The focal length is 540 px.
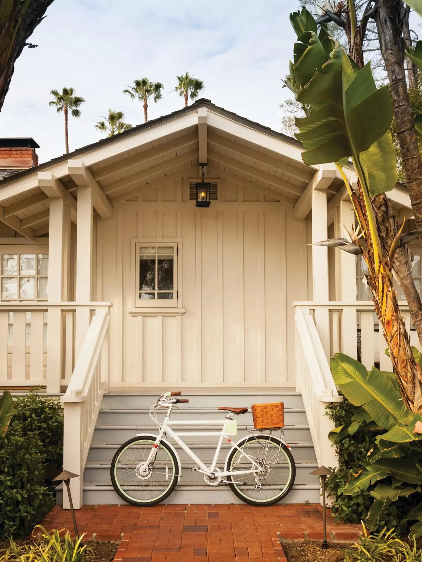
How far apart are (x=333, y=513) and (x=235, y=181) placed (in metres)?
4.97

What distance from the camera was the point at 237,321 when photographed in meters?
8.09

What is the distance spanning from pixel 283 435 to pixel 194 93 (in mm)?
26006

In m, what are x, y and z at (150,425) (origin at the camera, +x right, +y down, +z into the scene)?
(-0.70, 1.67, 6.21)

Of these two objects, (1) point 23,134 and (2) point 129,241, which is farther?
(1) point 23,134

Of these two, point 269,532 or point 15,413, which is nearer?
point 269,532

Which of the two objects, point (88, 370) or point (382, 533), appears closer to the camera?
point (382, 533)

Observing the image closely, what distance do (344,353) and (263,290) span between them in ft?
6.45

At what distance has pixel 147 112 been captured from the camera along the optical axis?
2972cm

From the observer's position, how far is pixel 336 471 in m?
5.14

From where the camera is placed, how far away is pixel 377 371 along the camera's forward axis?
15.2 ft

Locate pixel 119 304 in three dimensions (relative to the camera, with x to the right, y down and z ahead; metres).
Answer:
(-1.38, 0.36, 8.09)

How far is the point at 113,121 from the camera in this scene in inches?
1137

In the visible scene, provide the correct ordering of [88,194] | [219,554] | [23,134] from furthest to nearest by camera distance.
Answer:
[23,134], [88,194], [219,554]

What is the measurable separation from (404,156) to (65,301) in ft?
13.9

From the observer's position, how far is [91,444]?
592 cm

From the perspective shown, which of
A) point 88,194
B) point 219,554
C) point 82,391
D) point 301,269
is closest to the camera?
point 219,554

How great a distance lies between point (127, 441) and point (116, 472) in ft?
1.07

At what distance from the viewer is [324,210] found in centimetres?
671

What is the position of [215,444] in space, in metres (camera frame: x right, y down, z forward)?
(0.05, 1.80, 5.89)

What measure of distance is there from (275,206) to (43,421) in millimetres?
4590

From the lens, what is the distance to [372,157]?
4.24 m

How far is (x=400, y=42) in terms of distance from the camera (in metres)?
4.91
